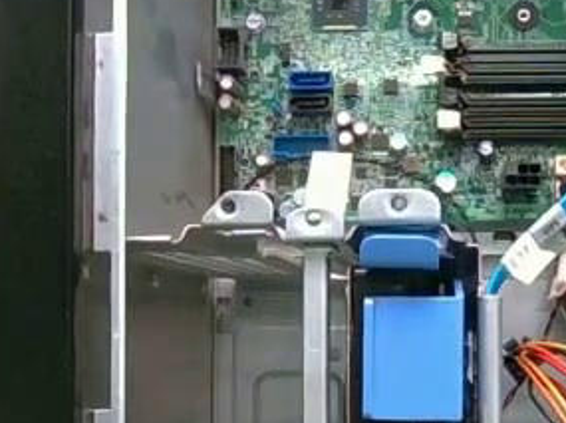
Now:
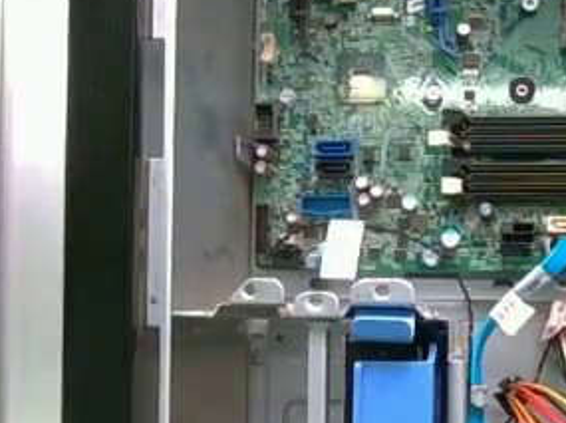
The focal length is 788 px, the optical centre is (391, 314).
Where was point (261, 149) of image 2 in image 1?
[225, 81]
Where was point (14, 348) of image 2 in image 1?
out of view
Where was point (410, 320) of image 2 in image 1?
[435, 241]
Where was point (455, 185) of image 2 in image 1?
[453, 119]
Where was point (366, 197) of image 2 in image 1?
[348, 136]
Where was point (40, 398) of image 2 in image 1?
out of view
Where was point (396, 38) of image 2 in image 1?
out of view
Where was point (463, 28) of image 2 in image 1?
out of view
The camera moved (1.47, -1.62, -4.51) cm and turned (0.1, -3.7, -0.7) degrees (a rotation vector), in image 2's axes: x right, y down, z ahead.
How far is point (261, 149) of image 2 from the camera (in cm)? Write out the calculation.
In image 1: (225, 81)
Lens distortion: small
With the camera's turn undone = (225, 81) rotated by (-0.1, 3.7, 0.7) degrees = (280, 83)
Parallax in y = 83 - 149 = -66 px
Pixels from centre = 83 - 314 = -231 px
Depth = (focal length * move down - pixels from centre * move ahead) / parallax = (788 * (-1.62) - (-231) * (-4.51)) / (-66) = (-1276.56 - 1041.81) / (-66) = -2318.37 / (-66) = 35.1 cm
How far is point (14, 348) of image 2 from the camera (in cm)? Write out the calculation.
In image 1: out of view, so can't triangulate
Depth by eye: about 39.1 cm
